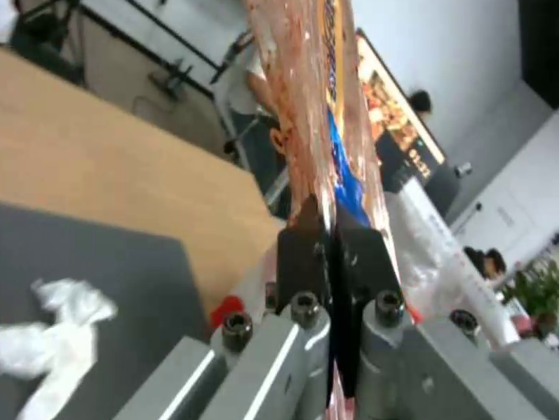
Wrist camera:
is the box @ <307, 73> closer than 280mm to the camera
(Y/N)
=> Y
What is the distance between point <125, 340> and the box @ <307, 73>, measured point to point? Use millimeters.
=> 387mm
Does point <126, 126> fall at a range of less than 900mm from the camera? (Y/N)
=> Y
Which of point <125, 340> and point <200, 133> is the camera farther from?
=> point <200, 133>
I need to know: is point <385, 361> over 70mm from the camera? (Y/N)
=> Y
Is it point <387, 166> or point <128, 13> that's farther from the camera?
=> point <128, 13>
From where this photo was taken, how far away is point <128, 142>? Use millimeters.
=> 670mm
